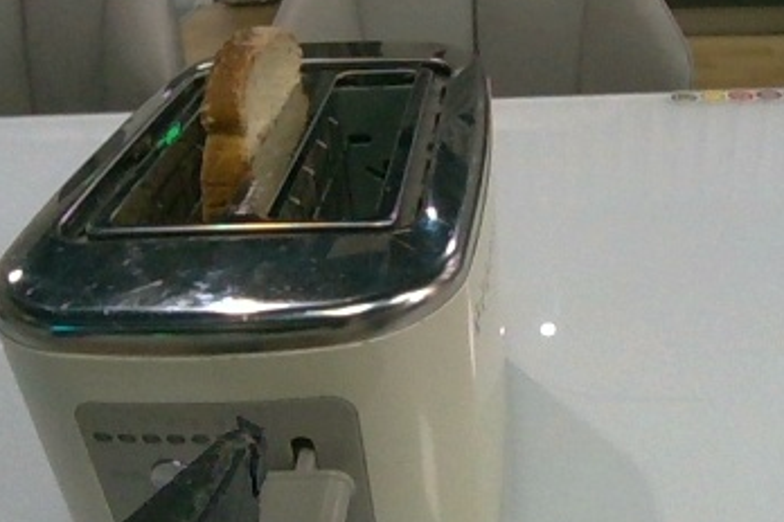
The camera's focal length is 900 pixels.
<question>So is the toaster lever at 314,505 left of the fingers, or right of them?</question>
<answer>left</answer>
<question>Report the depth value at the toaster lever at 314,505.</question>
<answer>248 millimetres</answer>
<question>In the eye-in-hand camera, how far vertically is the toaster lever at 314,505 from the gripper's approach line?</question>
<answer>down by 120 millimetres</answer>
